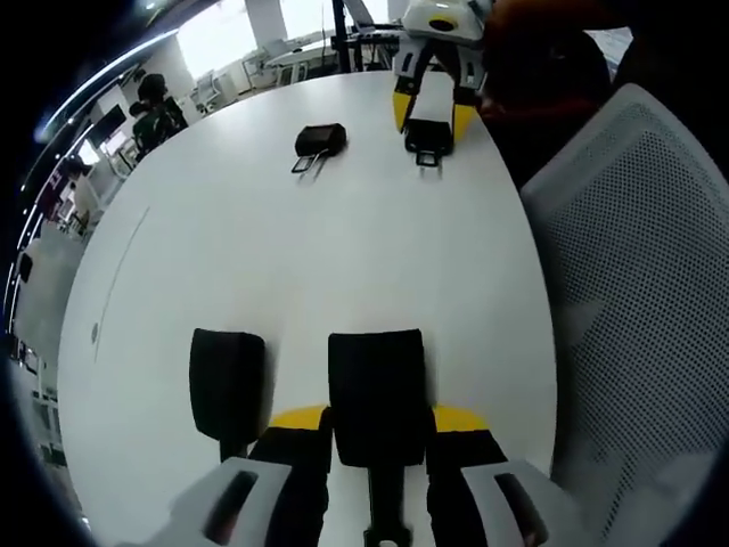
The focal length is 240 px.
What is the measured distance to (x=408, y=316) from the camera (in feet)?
0.52

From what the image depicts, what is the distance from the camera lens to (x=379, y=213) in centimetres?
19.5

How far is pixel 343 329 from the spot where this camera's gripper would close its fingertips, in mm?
58

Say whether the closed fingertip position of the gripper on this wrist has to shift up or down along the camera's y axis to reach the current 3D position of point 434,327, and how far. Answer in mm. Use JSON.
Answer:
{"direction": "up", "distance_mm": 33}

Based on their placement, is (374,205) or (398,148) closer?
(374,205)

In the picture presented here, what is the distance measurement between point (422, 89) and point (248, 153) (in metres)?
0.31

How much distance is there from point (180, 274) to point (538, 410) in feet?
1.11

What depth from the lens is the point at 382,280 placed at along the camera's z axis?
0.556ft

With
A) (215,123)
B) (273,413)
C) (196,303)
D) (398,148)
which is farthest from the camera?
(215,123)

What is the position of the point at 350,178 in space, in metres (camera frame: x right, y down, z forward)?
(-0.024, -0.108, 0.217)

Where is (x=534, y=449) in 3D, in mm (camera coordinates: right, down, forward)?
(108, 109, 110)

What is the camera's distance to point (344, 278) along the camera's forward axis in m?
0.17

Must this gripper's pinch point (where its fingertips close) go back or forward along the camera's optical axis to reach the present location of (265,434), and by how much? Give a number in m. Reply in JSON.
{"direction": "back", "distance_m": 0.044}

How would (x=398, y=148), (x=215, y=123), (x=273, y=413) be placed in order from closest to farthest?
(x=273, y=413), (x=398, y=148), (x=215, y=123)

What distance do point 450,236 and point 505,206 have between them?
70 millimetres

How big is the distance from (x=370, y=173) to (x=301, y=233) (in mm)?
90

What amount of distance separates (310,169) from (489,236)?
191 millimetres

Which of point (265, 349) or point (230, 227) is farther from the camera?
point (230, 227)

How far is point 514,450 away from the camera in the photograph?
113mm

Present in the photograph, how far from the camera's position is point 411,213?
192 millimetres

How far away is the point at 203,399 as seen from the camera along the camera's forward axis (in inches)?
4.54

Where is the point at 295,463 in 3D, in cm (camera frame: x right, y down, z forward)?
(-2.5, 5.5, 5.9)

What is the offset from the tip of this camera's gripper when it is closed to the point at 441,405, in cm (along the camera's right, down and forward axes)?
(3.7, 1.3, 1.7)

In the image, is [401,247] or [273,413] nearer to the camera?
[273,413]

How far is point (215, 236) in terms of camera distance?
206 millimetres

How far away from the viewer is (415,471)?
11.6 cm

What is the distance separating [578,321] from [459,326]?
0.11 meters
